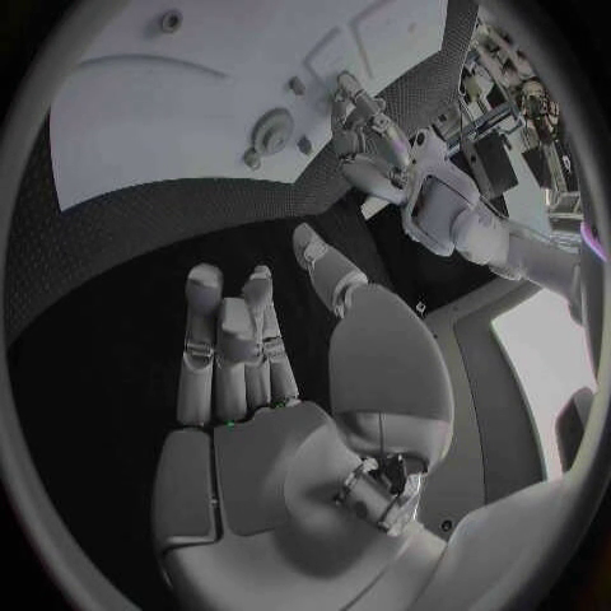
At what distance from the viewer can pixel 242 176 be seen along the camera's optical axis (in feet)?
0.754

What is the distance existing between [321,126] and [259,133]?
0.417 ft

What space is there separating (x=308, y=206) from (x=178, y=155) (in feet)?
1.618

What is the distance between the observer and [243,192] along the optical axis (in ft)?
0.904

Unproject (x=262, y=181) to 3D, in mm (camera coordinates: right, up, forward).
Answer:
(-70, 184, 283)

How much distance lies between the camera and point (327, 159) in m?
0.348

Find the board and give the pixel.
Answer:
(153,113)

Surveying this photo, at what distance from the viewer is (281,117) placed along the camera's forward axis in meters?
0.161

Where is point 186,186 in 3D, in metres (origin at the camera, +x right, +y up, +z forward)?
(-0.147, 0.122, 0.172)

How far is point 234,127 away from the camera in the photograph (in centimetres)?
14.7

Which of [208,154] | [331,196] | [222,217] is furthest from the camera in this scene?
[331,196]

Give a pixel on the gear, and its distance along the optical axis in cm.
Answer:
[271,133], 16.9 cm

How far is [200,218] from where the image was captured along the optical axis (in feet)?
0.813

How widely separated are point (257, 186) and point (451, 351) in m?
2.333

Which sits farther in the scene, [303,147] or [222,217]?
[222,217]

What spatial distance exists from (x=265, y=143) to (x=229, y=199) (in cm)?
11.7

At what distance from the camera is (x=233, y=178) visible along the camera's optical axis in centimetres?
22.6

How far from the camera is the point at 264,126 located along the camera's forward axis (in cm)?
15.9
